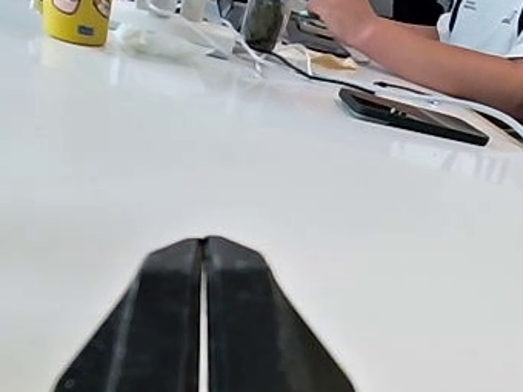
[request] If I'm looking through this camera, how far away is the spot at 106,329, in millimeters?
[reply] 65
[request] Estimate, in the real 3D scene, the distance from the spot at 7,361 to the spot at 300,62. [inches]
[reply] 26.5
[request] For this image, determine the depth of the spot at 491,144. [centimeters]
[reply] 57.9
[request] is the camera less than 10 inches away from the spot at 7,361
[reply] yes
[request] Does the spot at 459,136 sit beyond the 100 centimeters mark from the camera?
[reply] no
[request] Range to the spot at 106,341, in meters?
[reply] 0.062
